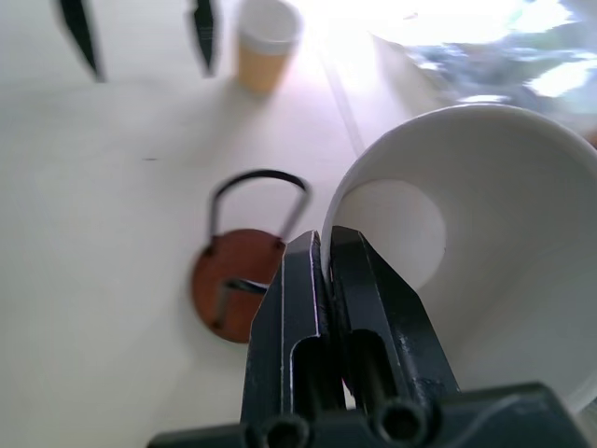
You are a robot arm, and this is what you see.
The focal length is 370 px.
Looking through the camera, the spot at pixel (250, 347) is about 6.4 cm away.
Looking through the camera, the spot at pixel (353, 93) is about 50.0 cm away.
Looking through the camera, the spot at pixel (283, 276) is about 7.4 cm away.
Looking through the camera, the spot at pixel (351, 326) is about 6.2 cm away.
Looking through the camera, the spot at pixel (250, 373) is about 6.2 cm away.
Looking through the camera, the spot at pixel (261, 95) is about 44.1 cm away.
